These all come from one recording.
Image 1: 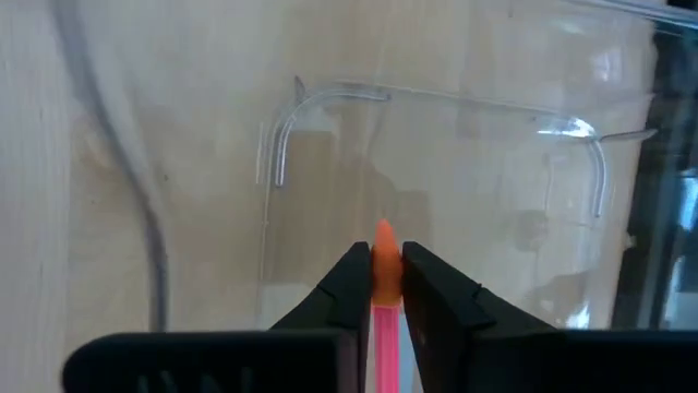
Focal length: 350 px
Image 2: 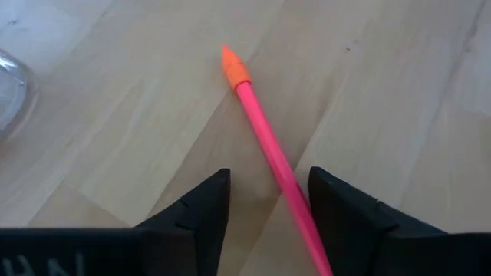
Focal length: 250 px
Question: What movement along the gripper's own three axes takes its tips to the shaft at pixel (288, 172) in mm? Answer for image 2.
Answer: Travel 4 mm to the right, 16 mm up and 20 mm back.

